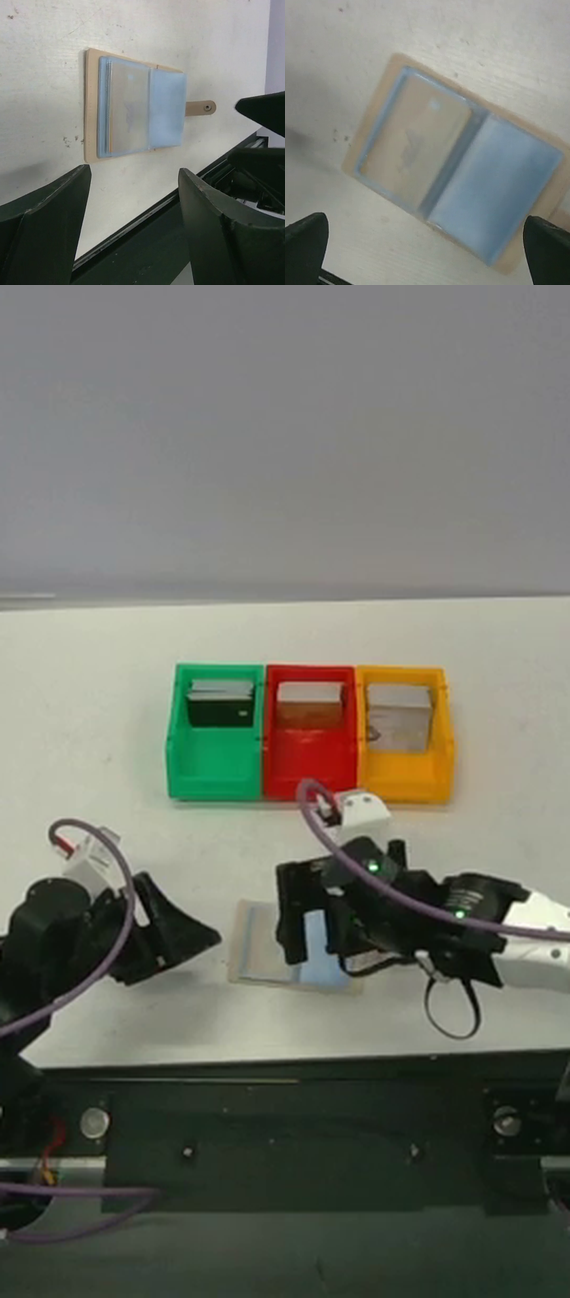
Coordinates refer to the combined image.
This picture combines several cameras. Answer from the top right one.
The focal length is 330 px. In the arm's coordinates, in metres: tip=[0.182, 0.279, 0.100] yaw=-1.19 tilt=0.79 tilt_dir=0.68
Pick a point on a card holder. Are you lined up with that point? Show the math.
Card holder: pixel (462, 177)
Going straight down, the gripper lands at: (465, 190)
Gap right in the image: about -0.001 m
Gap up in the image: about 0.010 m
Image right, in the arm's axes = (cos(yaw), sin(yaw)) = (cos(-1.19), sin(-1.19)) = (0.372, -0.928)
Image up, in the arm's axes = (-sin(yaw), cos(yaw)) = (0.928, 0.372)
Move = gap right * image right + gap up * image up = -0.001 * (0.372, -0.928) + 0.010 * (0.928, 0.372) = (0.009, 0.005) m
Goal = tip + move = (0.182, 0.279) + (0.009, 0.005) = (0.191, 0.284) m
Distance to move = sqrt(0.009^2 + 0.005^2) = 0.010 m
Lined up (within 0.02 m)? 0.010 < 0.02, so yes
